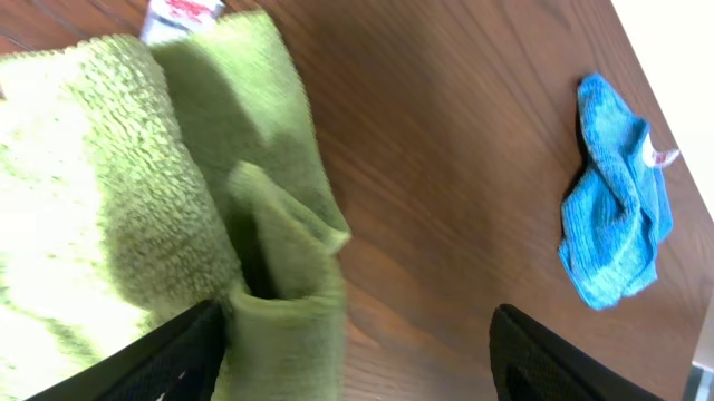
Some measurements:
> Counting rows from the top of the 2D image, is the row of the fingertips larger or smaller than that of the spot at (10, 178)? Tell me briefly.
The row number is larger for the fingertips.
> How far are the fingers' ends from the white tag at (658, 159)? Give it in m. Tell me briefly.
roughly 0.346 metres
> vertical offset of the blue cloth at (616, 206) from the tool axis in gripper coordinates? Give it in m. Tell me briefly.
Move 0.056 metres down.
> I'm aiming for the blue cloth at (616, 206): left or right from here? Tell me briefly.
Confirmed: right.
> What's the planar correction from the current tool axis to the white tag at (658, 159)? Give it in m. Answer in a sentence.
It's 0.262 metres right and 0.027 metres down in the gripper's frame.
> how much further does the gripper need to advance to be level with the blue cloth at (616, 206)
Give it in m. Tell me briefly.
Around 0.193 metres to go.
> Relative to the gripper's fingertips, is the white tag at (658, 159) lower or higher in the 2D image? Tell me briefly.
In the 2D image, the white tag at (658, 159) appears higher than the gripper's fingertips.
